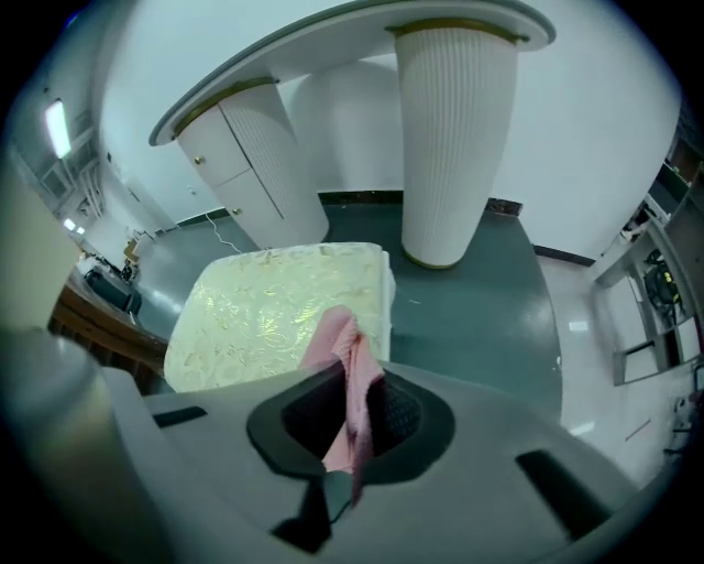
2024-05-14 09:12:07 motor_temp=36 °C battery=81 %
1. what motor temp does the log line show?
36 °C
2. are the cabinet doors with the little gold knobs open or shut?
they're shut
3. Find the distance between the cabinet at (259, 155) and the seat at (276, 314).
20.9 inches
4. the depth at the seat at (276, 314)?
6.9 inches
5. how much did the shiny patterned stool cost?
can't tell from the photo
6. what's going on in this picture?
a gripper is holding a pink cloth near a shiny cream-coloured padded stool, with a white fluted desk against the wall behind it.
